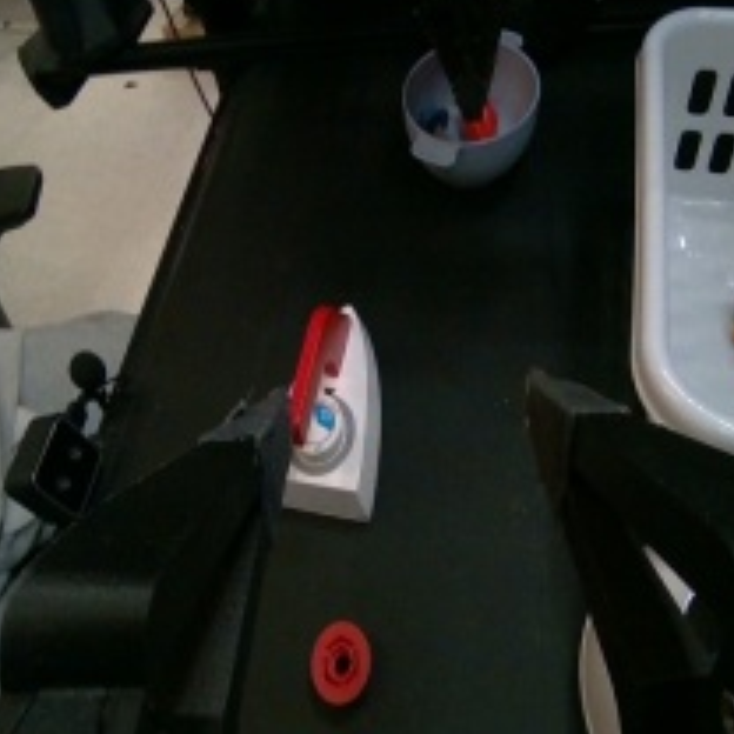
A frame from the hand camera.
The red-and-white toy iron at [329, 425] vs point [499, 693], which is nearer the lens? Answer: Point [499, 693].
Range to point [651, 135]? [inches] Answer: 13.2 in.
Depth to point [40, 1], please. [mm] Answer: 561 mm.
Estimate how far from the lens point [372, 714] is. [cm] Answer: 30.4 cm.
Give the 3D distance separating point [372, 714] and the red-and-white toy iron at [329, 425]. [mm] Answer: 125 mm.
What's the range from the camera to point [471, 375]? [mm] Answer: 401 mm.
